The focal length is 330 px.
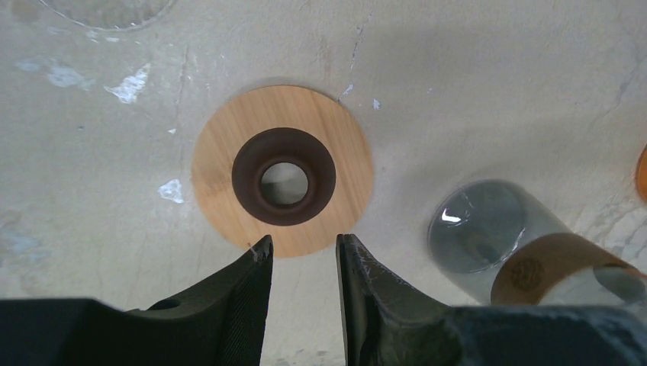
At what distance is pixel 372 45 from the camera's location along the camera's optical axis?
0.689ft

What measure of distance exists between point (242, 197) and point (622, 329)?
205mm

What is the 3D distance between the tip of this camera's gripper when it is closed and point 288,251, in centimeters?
9.4

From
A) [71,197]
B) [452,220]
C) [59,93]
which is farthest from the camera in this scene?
[452,220]

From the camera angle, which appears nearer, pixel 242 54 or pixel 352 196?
pixel 242 54

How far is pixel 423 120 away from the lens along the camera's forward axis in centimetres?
23.0

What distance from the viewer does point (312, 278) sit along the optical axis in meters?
0.261

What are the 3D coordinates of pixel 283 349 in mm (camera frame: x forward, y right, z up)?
(281, -39, -141)

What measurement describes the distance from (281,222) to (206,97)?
0.313 ft

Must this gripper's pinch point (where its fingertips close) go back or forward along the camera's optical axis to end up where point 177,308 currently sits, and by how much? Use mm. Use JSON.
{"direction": "back", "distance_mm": 79}

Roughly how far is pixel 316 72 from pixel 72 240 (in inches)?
8.07

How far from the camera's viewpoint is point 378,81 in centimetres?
21.8

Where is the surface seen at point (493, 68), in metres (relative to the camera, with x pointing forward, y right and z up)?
(0.224, 0.114, 0.081)

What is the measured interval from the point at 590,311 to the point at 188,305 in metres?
0.072

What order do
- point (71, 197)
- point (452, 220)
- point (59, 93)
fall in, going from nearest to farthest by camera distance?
point (59, 93)
point (71, 197)
point (452, 220)

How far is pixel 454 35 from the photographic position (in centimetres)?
21.4

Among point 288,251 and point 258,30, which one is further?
point 288,251

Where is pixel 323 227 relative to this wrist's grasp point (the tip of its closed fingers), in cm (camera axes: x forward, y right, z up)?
(8.6, 0.4, -0.5)

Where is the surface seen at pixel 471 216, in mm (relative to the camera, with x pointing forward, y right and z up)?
(260, 114, -24)

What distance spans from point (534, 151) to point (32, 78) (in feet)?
1.115

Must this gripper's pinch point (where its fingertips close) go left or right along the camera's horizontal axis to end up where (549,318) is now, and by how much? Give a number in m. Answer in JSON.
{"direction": "right", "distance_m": 0.030}

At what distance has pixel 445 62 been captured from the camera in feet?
0.719

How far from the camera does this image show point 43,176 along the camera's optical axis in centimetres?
21.1

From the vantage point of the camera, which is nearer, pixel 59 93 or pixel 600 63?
pixel 59 93

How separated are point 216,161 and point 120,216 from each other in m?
0.083

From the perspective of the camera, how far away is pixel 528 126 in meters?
0.242

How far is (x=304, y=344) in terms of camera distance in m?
0.282
